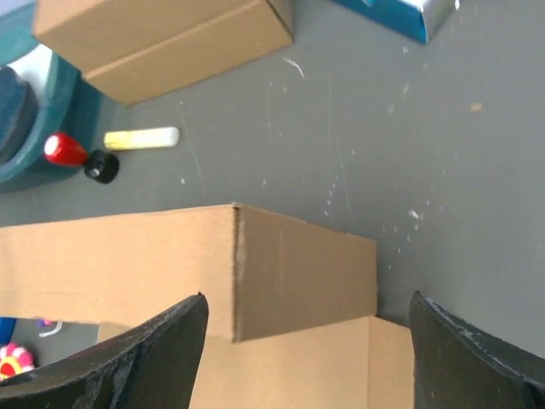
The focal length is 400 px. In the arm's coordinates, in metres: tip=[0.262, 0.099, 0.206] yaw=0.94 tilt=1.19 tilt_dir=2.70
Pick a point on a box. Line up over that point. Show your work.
Box: pixel (140, 50)
Going straight down, the gripper lands at: (416, 334)
Gap right in the image ~ -0.272 m
Gap up in the image ~ 0.315 m
Image right, in the arm's axes = (cos(yaw), sin(yaw)) = (cos(0.94), sin(0.94)) = (0.590, 0.808)
Image up, in the arm's axes = (-sin(yaw), cos(yaw)) = (-0.808, 0.590)
Move = gap right * image right + gap up * image up = -0.272 * (0.590, 0.808) + 0.315 * (-0.808, 0.590) = (-0.415, -0.034) m
Goal = tip + move = (0.262, 0.099) + (-0.415, -0.034) = (-0.153, 0.065) m
Distance to move = sqrt((-0.415)**2 + (-0.034)**2) = 0.416 m
Lined up to begin with (within 0.02 m)? 0.416 >= 0.02, so no
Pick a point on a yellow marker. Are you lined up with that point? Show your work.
Yellow marker: pixel (162, 137)
Going straight down, the gripper lands at: (416, 334)
Gap right in the image ~ -0.280 m
Gap up in the image ~ 0.236 m
Image right, in the arm's axes = (cos(yaw), sin(yaw)) = (cos(0.94), sin(0.94)) = (0.590, 0.808)
Image up, in the arm's axes = (-sin(yaw), cos(yaw)) = (-0.808, 0.590)
Move = gap right * image right + gap up * image up = -0.280 * (0.590, 0.808) + 0.236 * (-0.808, 0.590) = (-0.356, -0.087) m
Goal = tip + move = (0.262, 0.099) + (-0.356, -0.087) = (-0.094, 0.012) m
Distance to move = sqrt((-0.356)**2 + (-0.087)**2) = 0.366 m
Lined up (within 0.02 m)? 0.366 >= 0.02, so no
